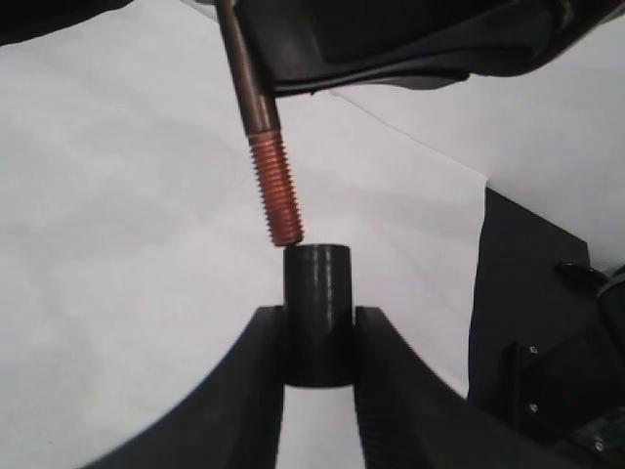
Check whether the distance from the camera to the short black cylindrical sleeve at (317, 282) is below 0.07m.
No
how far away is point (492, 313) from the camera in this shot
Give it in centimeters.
Roughly 52.4cm from the viewpoint.
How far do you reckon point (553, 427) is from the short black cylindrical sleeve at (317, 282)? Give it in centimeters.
It comes to 40.0cm.
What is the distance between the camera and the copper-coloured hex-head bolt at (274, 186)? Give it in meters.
Approximately 0.117m.
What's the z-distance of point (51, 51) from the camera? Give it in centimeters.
Point (51, 51) sits about 55.4cm away.
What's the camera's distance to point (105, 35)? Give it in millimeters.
Looks like 612mm.
